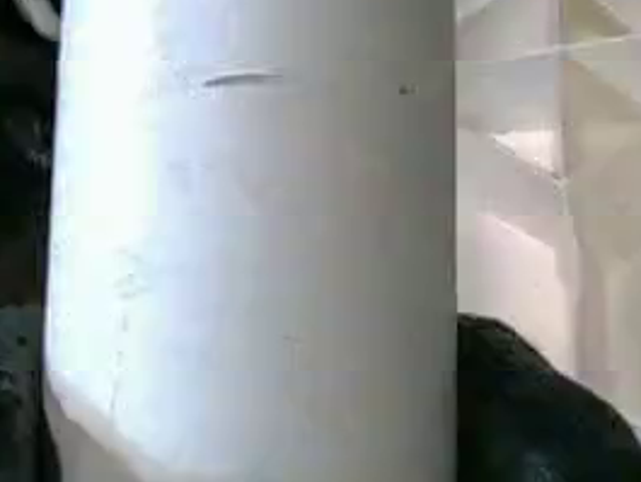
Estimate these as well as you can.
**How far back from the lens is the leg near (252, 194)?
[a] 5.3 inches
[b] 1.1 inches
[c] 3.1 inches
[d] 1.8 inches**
c

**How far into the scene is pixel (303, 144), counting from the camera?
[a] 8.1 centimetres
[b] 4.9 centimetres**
a

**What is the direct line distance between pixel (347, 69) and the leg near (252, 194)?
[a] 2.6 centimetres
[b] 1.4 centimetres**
b

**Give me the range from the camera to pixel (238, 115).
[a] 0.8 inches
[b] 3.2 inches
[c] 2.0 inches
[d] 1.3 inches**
b

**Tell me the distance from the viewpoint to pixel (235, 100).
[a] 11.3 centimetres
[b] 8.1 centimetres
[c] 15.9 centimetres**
b

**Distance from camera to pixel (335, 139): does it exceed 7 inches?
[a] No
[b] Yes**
a

